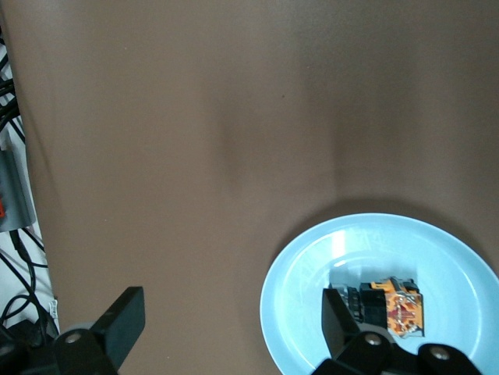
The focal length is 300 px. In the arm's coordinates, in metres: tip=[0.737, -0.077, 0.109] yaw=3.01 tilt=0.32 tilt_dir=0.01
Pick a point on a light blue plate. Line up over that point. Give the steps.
Light blue plate: pixel (312, 273)
Where the gripper would land: (279, 244)
Error right in the image ≈ 0.029 m
Error up in the image ≈ -0.021 m
Image right, in the arm's axes = (cos(yaw), sin(yaw)) = (cos(3.01), sin(3.01)) = (-0.991, 0.131)
Image up, in the arm's axes = (-sin(yaw), cos(yaw)) = (-0.131, -0.991)
Move = error right * image right + error up * image up = 0.029 * (-0.991, 0.131) + (-0.021) * (-0.131, -0.991) = (-0.026, 0.025) m
Goal = tip + move = (0.737, -0.077) + (-0.026, 0.025) = (0.711, -0.052) m
Distance to move = sqrt((-0.026)^2 + 0.025^2) = 0.036 m
Lined up already (within 0.02 m)? 0.036 >= 0.02, so no
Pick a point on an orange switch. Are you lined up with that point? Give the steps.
Orange switch: pixel (387, 305)
Where the gripper would land: (279, 244)
Error right in the image ≈ 0.088 m
Error up in the image ≈ -0.031 m
Image right, in the arm's axes = (cos(yaw), sin(yaw)) = (cos(3.01), sin(3.01)) = (-0.991, 0.131)
Image up, in the arm's axes = (-sin(yaw), cos(yaw)) = (-0.131, -0.991)
Move = error right * image right + error up * image up = 0.088 * (-0.991, 0.131) + (-0.031) * (-0.131, -0.991) = (-0.083, 0.042) m
Goal = tip + move = (0.737, -0.077) + (-0.083, 0.042) = (0.654, -0.035) m
Distance to move = sqrt((-0.083)^2 + 0.042^2) = 0.093 m
Lined up (within 0.02 m)? 0.093 >= 0.02, so no
